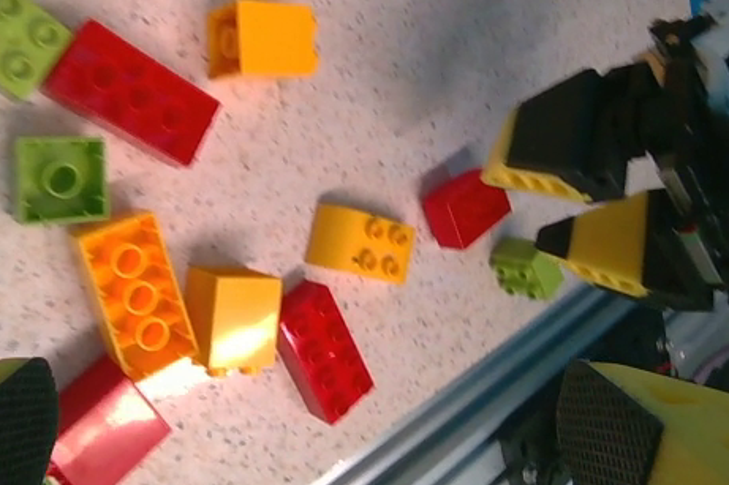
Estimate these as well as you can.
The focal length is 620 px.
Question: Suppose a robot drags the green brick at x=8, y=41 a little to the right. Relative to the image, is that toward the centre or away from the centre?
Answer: toward the centre

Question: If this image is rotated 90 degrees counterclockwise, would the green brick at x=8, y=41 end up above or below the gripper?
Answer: below

